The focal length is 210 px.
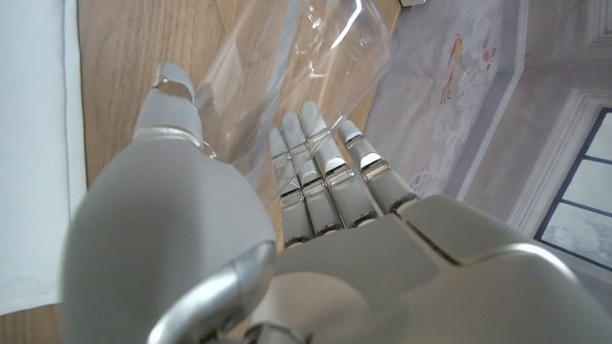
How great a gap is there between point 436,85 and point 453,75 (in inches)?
1.10

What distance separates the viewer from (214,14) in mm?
203

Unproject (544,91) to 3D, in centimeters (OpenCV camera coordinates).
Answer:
(34.0, -11.1, 29.8)

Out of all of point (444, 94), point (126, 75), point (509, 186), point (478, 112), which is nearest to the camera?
point (126, 75)

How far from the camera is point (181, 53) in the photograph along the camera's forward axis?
0.633 ft

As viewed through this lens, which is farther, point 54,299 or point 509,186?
point 509,186

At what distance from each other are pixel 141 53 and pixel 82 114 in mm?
61

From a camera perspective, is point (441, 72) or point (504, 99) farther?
point (441, 72)

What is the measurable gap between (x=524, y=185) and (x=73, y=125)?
50.4 centimetres

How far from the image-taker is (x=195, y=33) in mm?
196

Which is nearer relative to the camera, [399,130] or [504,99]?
[504,99]

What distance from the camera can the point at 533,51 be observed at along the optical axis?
0.311 m

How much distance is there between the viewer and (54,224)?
0.528 feet

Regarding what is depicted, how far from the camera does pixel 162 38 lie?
18.0cm

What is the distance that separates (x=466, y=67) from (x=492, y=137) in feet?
0.402

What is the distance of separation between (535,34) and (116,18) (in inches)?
20.09

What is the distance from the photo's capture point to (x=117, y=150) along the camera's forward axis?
18.1cm

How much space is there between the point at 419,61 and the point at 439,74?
48 millimetres

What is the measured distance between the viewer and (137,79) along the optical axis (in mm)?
177

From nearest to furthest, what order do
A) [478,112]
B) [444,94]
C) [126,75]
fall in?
[126,75], [478,112], [444,94]

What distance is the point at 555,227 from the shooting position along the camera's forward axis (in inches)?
11.00

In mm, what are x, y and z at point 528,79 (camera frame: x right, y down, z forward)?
(331, -131, 311)

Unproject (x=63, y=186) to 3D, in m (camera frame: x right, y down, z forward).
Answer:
(-0.177, 0.006, 0.159)
